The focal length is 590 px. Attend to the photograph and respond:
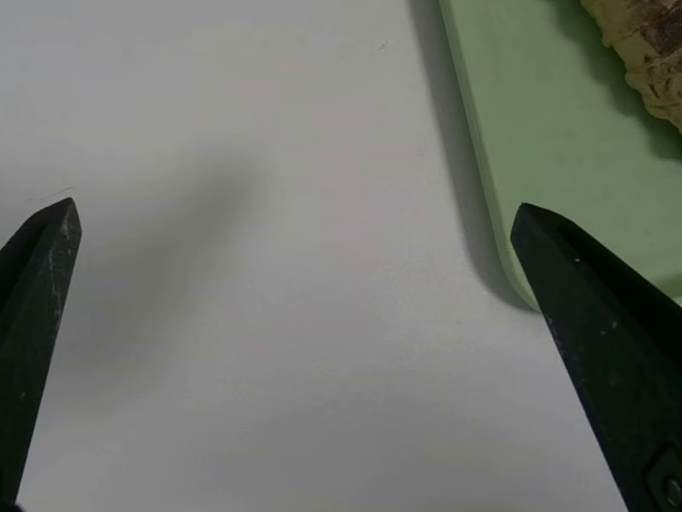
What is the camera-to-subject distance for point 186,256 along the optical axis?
0.199 metres

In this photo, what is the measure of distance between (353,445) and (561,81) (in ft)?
0.514

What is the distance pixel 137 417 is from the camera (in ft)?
0.643

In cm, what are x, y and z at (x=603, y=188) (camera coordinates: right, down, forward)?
(9.9, -2.6, 23.9)

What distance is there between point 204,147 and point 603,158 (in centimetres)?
15.2

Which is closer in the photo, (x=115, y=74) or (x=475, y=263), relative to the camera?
(x=115, y=74)

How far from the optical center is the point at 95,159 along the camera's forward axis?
190 mm

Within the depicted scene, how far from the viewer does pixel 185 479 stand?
20.1 centimetres

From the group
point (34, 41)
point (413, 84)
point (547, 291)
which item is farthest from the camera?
point (413, 84)

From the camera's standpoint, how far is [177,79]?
0.197 metres

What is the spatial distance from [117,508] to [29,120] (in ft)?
0.452

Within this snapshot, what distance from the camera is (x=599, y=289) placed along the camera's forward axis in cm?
10.0

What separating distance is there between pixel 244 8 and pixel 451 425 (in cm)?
17.0

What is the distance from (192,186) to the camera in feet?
0.653

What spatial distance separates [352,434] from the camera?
0.712 feet

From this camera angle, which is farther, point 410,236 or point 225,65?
point 410,236

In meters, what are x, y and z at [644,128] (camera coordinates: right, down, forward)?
(0.115, -0.050, 0.243)

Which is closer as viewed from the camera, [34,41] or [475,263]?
[34,41]

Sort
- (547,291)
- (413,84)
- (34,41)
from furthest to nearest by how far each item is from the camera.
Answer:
(413,84)
(34,41)
(547,291)

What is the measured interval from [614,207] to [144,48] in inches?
7.30

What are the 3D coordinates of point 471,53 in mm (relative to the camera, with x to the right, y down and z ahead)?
(47, -75, 223)

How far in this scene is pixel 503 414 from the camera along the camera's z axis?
233 millimetres
